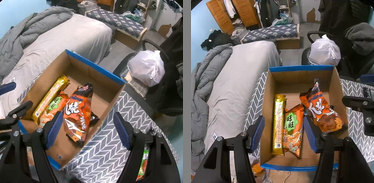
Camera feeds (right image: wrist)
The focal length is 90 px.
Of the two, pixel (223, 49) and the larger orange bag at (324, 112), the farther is pixel (223, 49).
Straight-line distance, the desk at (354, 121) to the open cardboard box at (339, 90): 7.0 inches.
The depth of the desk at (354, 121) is 9.6 inches.
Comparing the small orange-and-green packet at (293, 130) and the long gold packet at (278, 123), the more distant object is the long gold packet.
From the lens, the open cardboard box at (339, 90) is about 8.6 inches away.
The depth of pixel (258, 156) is 10.0 inches.
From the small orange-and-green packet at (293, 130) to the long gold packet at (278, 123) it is 2.4 inches.
